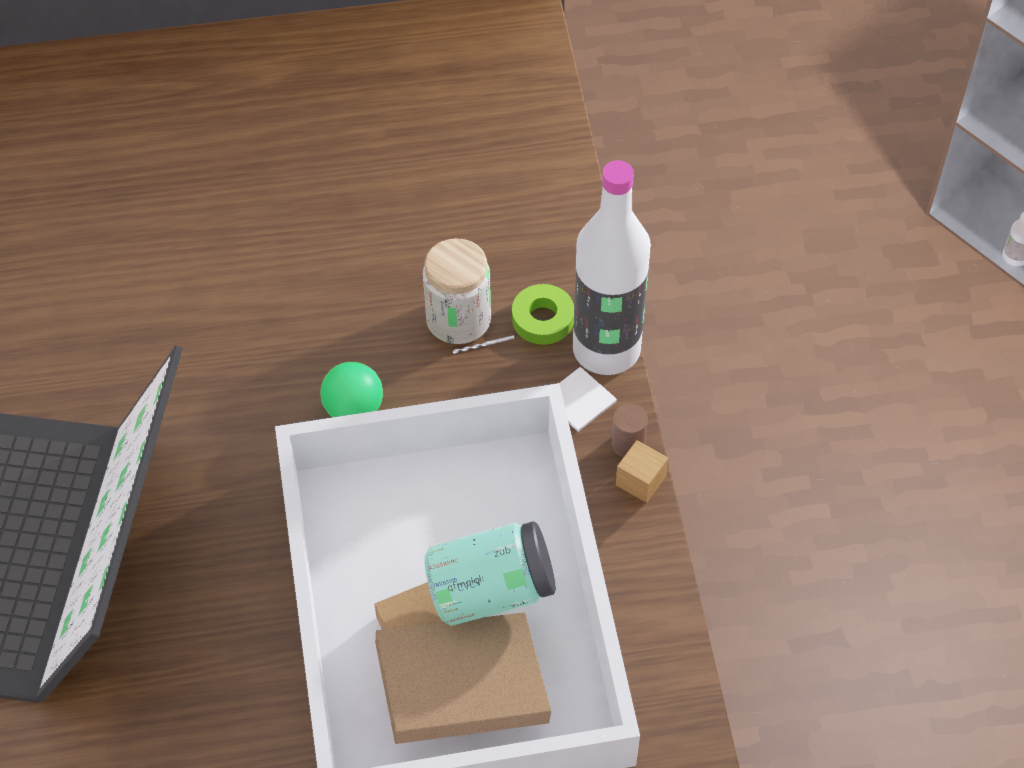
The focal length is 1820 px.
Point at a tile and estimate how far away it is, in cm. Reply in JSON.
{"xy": [584, 398], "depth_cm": 199.2}
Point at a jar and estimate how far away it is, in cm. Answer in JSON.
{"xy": [457, 291], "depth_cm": 195.4}
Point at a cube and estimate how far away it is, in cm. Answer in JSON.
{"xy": [641, 471], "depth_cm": 190.1}
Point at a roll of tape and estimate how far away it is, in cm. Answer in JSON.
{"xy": [543, 300], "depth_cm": 205.4}
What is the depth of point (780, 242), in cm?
322.4
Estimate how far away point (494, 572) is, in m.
1.734
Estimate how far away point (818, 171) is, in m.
3.313
